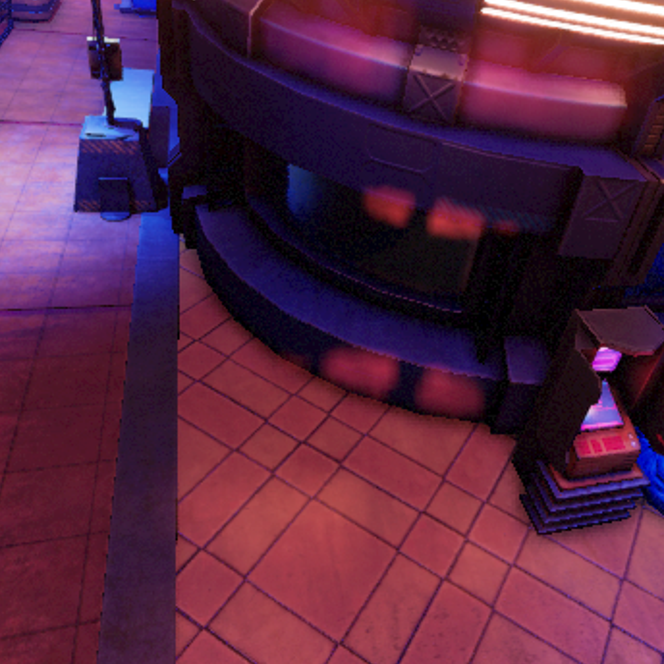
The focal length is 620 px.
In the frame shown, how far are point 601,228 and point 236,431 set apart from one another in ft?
12.6

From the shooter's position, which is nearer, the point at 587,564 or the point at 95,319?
the point at 587,564

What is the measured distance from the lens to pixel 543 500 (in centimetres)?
529

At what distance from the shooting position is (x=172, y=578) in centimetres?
507

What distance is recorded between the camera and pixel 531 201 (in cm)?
477

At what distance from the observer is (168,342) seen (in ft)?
23.1

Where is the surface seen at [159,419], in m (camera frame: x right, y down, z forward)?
(-1.59, 0.80, 6.22)

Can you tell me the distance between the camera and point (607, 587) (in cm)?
518

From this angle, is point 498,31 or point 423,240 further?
point 423,240

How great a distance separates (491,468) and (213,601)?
108 inches

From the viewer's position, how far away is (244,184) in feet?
25.0

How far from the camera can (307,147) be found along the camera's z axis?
208 inches

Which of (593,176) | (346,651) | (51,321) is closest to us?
(593,176)

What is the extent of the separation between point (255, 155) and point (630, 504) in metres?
5.51

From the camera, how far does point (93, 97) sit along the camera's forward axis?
11.9 meters

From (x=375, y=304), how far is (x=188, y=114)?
3.38m

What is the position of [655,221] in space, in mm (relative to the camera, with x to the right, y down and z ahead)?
(2689, -921, 4758)

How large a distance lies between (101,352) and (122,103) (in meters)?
4.99

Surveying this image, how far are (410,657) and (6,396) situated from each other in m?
4.35

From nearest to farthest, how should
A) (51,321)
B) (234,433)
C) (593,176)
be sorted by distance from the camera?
(593,176), (234,433), (51,321)

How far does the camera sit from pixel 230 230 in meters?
7.52

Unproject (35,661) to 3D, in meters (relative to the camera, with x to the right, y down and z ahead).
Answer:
(-1.93, 2.18, 4.64)

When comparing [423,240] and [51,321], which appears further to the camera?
[51,321]
